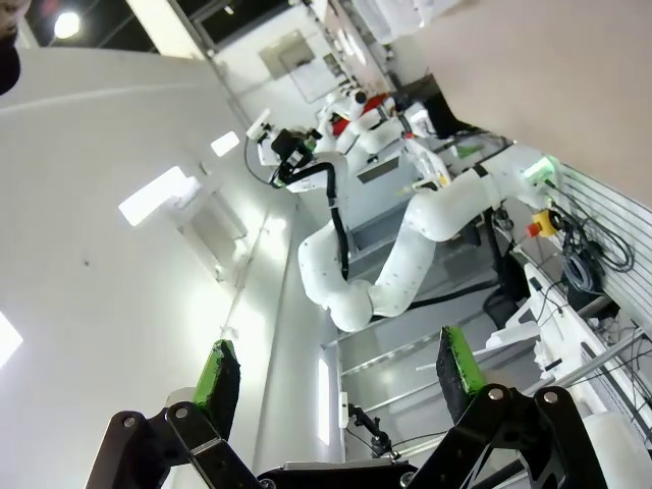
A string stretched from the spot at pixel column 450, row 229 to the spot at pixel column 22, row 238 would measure 2.09 metres.
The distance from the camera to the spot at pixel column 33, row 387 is 1.24 metres.
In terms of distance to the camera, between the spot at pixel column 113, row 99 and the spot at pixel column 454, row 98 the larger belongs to the spot at pixel column 113, row 99.
